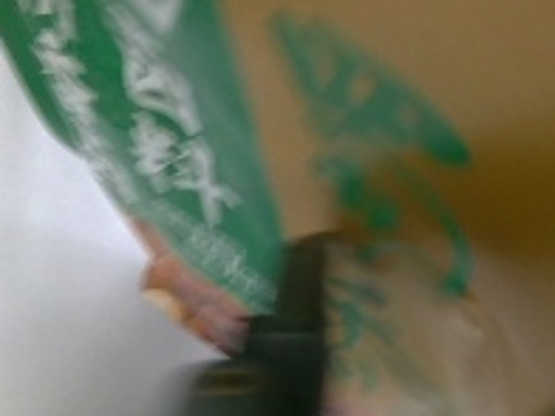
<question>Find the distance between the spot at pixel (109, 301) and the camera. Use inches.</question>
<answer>10.9 inches.</answer>
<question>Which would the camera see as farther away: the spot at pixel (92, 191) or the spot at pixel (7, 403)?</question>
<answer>The spot at pixel (92, 191).</answer>
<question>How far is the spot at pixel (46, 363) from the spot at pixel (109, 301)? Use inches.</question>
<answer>1.4 inches.</answer>
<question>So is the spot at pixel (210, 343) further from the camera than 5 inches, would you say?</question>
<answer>Yes.</answer>
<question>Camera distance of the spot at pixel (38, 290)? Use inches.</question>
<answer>11.0 inches.</answer>
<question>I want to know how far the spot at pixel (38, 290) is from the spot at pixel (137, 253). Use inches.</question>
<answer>1.7 inches.</answer>
